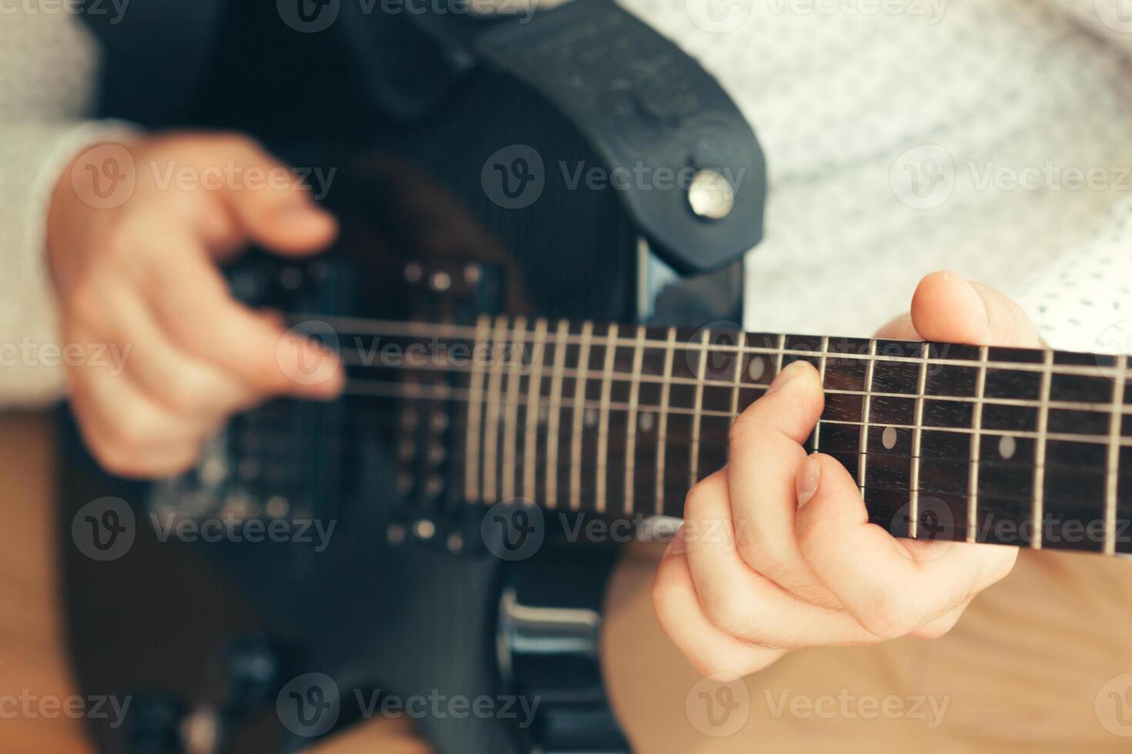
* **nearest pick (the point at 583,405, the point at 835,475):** the point at 835,475
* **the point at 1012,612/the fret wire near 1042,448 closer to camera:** the fret wire near 1042,448
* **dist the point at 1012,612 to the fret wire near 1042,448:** 5.9 inches
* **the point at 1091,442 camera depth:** 11.0 inches
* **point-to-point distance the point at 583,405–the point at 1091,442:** 6.4 inches
